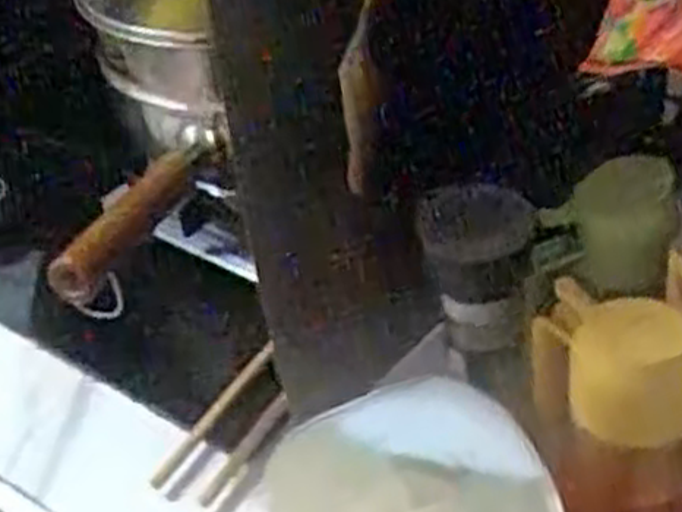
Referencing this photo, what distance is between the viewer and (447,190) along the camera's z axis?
0.820 m

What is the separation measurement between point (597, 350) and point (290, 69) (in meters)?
0.288

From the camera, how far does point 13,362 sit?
0.798m

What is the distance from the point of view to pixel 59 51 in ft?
2.524

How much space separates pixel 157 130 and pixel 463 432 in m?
0.332

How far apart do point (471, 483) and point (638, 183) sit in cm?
17.6

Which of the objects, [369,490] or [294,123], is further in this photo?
[294,123]

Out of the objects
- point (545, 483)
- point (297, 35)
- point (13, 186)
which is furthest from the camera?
point (13, 186)

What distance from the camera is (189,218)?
84.4cm

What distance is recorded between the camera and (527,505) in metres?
0.552

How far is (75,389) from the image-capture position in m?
0.774

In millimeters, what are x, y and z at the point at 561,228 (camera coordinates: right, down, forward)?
(120, -15, 590)

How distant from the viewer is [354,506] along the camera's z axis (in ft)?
1.885

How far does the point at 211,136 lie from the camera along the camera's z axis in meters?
0.739

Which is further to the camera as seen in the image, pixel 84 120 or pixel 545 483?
pixel 84 120

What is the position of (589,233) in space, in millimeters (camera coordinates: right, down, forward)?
(133, -12, 580)

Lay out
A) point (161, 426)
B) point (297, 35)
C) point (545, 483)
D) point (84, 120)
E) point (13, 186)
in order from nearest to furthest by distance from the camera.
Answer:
point (545, 483) < point (297, 35) < point (161, 426) < point (84, 120) < point (13, 186)

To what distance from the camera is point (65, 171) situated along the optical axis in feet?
2.912

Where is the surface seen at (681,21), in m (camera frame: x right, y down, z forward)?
(0.149, -0.103, 0.465)

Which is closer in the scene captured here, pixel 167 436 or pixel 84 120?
pixel 167 436

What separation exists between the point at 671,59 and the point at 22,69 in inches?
19.87

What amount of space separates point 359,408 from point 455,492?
0.069 meters
